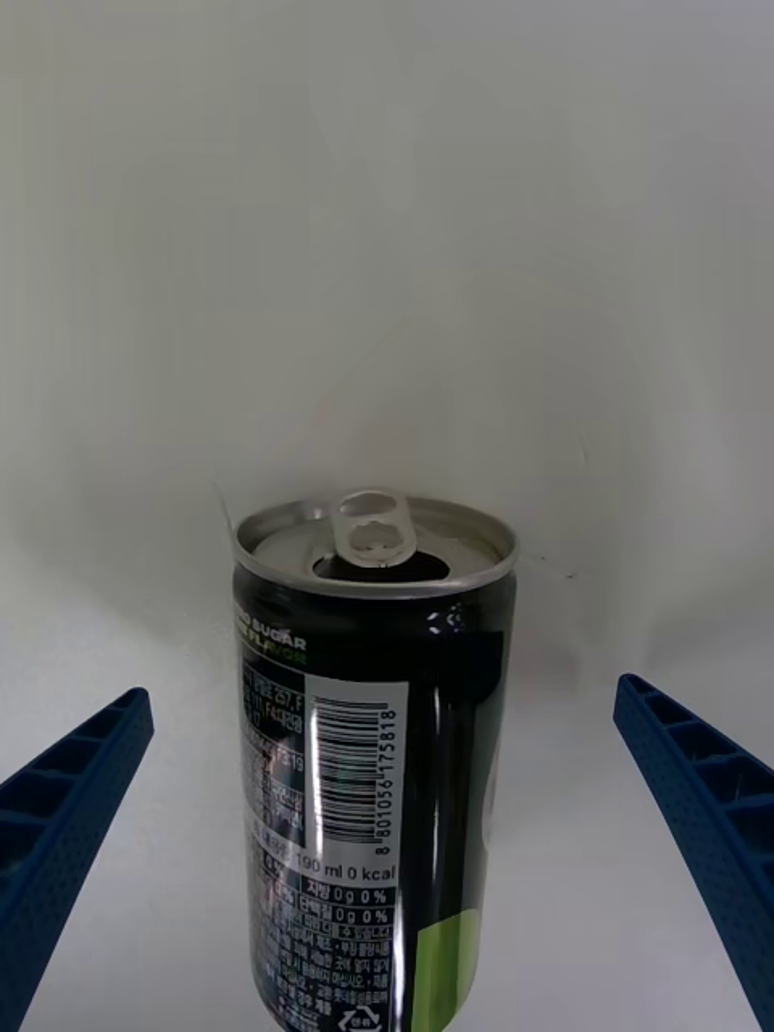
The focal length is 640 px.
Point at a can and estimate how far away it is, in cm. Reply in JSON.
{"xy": [381, 758], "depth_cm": 9.9}
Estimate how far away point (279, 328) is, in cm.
13.3
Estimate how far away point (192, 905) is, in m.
0.185
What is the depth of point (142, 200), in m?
0.129
